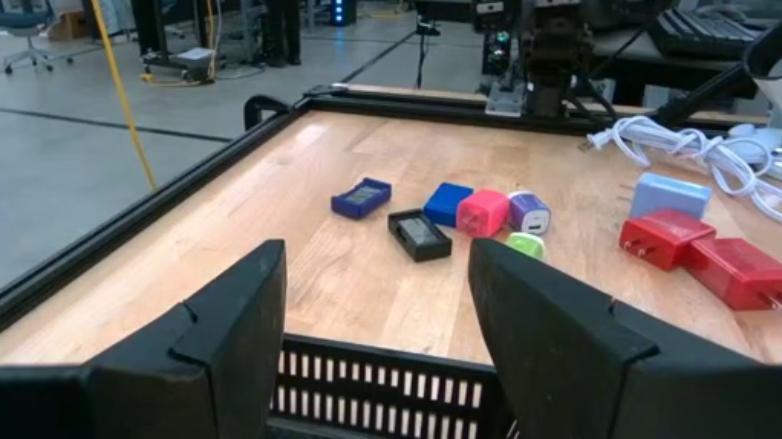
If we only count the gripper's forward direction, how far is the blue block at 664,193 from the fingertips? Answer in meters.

0.305

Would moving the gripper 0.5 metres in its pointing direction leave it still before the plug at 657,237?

No

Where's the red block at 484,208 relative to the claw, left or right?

right

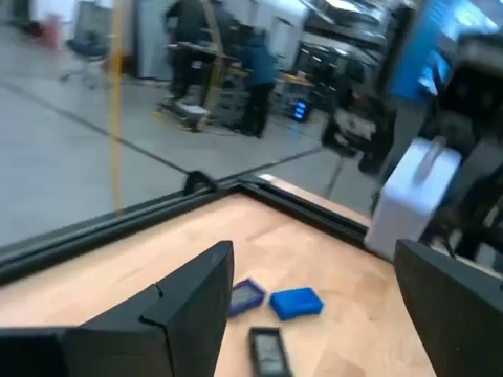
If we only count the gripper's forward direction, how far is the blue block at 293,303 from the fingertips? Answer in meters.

0.246

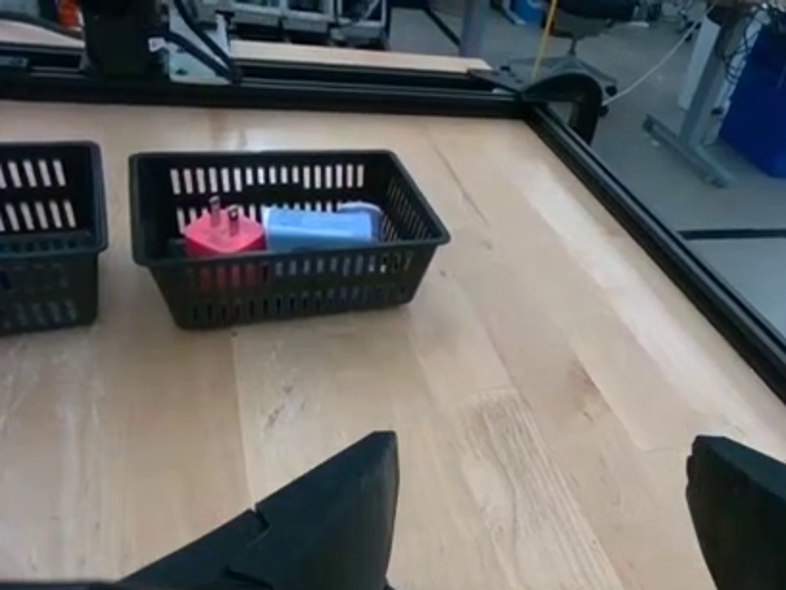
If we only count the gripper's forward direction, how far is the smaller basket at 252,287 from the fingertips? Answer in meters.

0.204

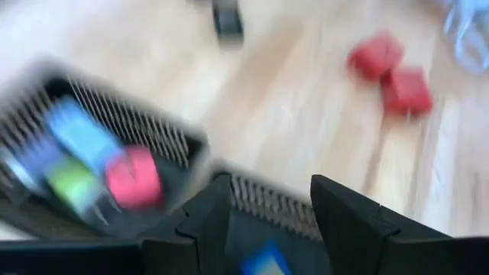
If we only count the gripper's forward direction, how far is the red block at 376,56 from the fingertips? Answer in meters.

0.234

